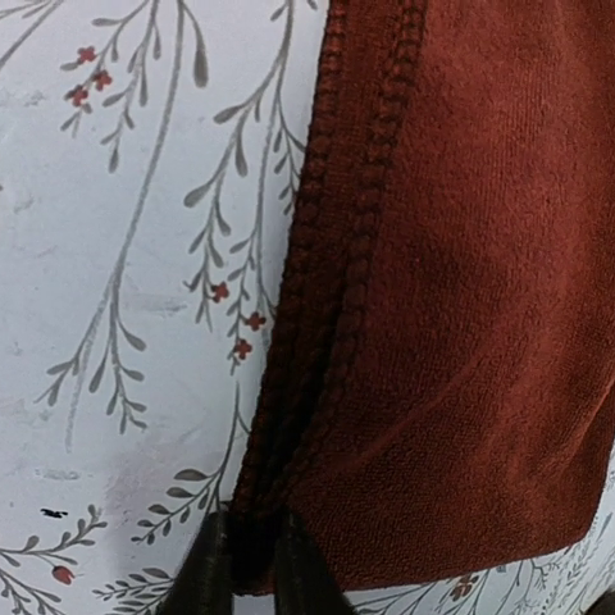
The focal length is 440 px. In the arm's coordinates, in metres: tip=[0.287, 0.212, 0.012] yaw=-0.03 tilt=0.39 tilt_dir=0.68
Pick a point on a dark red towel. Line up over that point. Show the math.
Dark red towel: pixel (468, 269)
Where the gripper would land: (252, 527)
Gap right in the image ≈ 0.048 m
Gap up in the image ≈ 0.059 m
Image right, in the arm's axes = (cos(yaw), sin(yaw)) = (cos(-0.03), sin(-0.03)) = (1.000, -0.030)
Image up, in the arm's axes = (-sin(yaw), cos(yaw)) = (0.030, 1.000)
Move = gap right · image right + gap up · image up = 0.048 · (1.000, -0.030) + 0.059 · (0.030, 1.000) = (0.050, 0.058) m
Goal = tip + move = (0.287, 0.212) + (0.050, 0.058) = (0.337, 0.270) m
Distance to move = √(0.050² + 0.058²) = 0.077 m
Lined up already (within 0.02 m)? 0.077 ≥ 0.02, so no
